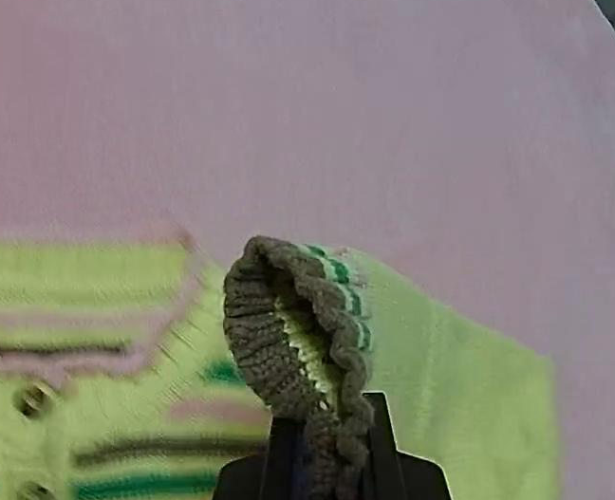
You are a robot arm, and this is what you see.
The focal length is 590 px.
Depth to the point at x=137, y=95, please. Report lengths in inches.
About 11.1 inches.

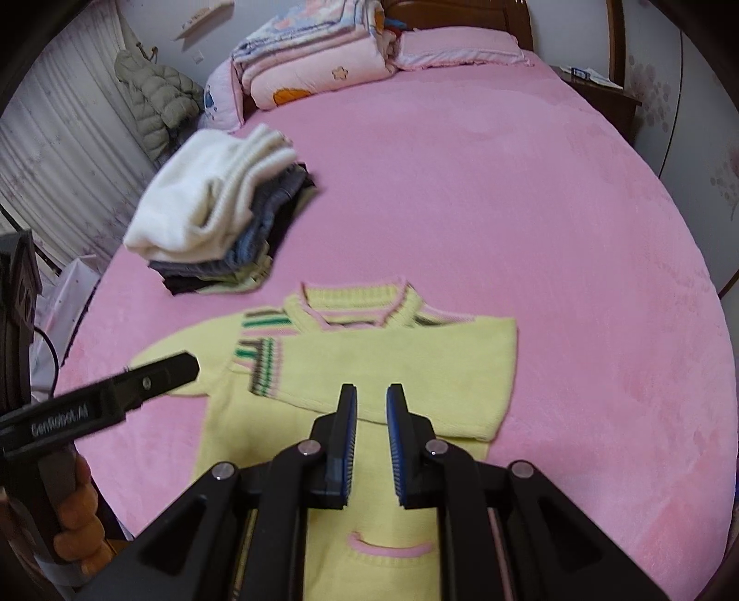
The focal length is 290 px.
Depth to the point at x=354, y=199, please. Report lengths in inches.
About 17.2 inches.

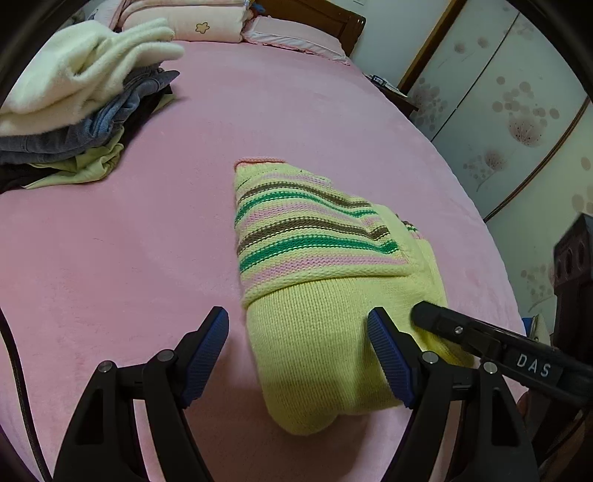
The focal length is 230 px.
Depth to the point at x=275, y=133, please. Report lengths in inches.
About 11.8 inches.

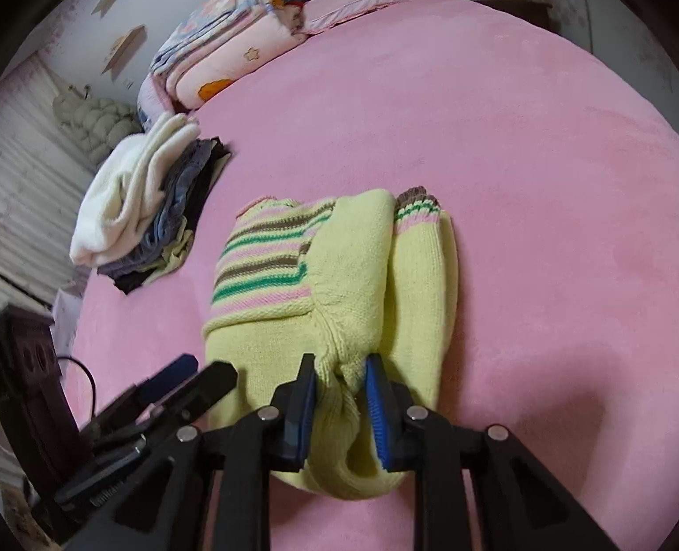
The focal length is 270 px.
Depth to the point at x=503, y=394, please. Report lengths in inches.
About 4.5 inches.

